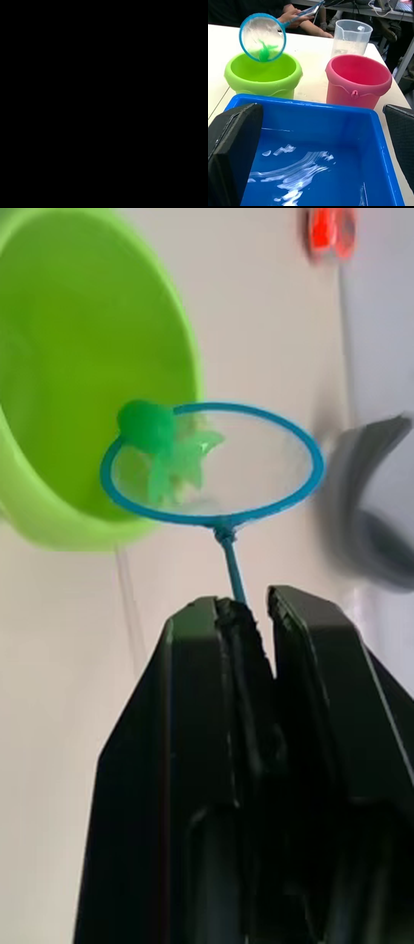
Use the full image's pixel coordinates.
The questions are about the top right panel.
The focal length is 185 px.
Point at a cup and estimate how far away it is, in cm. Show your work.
Location: (352, 36)
Edges: (334, 37), (368, 42)
Size in the image = √((368 - 334)² + (42 - 37)²) = 34 px
Real size ≈ 8.6 cm
Distance = focal length × real size / size in the image = 185 × 8.6 / 34 = 46.8 cm
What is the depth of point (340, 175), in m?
0.242
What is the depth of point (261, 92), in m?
0.265
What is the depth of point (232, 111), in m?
0.075
